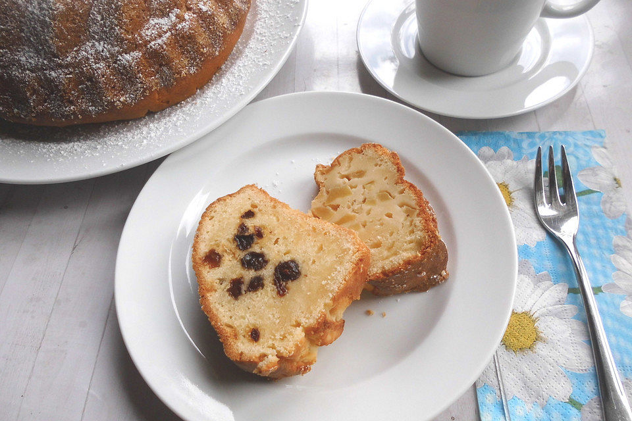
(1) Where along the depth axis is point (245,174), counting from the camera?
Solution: 13.5 in
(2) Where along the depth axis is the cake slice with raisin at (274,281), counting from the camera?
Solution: 11.3 in
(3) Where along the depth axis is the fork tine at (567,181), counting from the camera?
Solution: 13.2 in
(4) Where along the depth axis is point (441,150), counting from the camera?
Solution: 13.0 in
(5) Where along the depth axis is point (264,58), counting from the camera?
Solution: 13.9 in
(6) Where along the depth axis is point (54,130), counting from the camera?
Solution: 13.1 in
